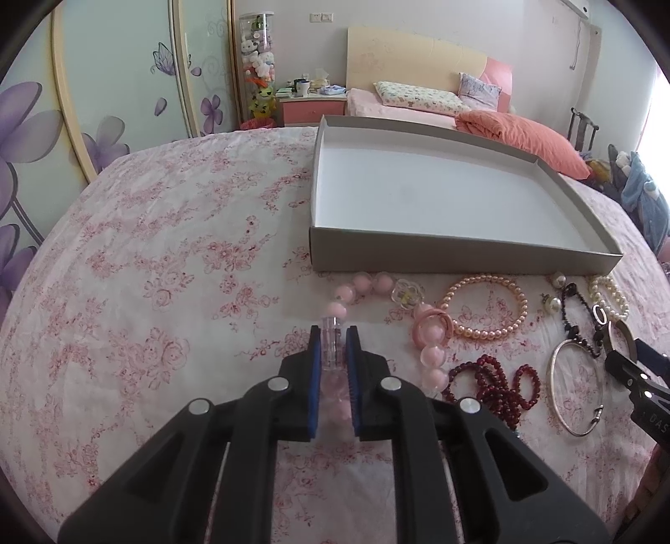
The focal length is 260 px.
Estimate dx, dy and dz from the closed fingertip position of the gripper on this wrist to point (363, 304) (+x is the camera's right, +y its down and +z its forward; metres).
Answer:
(0.017, -0.017, 0.014)

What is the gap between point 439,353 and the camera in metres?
0.12

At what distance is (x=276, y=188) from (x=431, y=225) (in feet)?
0.45

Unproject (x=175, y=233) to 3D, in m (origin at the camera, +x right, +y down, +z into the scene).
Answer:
(-0.128, -0.032, 0.178)

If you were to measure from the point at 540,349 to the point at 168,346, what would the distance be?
229mm

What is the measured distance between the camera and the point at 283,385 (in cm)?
7.2

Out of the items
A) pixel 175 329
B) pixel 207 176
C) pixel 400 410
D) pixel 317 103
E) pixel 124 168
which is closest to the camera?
pixel 400 410

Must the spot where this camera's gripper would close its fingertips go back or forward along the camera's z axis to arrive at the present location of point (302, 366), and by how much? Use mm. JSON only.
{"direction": "back", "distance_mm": 46}

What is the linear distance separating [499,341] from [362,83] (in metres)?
2.12

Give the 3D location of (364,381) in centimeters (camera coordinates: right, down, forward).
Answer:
(1.0, 3.5, 7.7)

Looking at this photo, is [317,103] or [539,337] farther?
[317,103]

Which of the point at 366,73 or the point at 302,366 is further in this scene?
the point at 366,73

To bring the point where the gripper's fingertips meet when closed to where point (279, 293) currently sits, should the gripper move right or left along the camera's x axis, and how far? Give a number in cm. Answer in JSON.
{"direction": "left", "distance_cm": 3.2}

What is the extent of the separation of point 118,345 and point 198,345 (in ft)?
0.21

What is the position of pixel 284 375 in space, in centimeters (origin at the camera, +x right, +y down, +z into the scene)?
(-1.7, 3.4, 8.1)

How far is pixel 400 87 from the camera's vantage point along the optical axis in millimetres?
1451

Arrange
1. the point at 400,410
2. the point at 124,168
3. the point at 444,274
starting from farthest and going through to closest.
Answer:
the point at 124,168
the point at 444,274
the point at 400,410

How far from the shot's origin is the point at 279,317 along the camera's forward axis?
0.14 meters

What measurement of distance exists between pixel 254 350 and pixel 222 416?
63 millimetres

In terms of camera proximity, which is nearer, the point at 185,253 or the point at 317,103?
the point at 185,253

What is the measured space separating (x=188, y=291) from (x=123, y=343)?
2.31 inches

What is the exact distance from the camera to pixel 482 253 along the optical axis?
14.0 cm

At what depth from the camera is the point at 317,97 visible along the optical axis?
1485mm

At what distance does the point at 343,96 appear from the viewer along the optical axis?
150.8 centimetres

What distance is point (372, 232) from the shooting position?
0.424 feet

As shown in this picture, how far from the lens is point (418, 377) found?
0.384 feet

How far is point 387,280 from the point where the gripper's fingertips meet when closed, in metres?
0.05
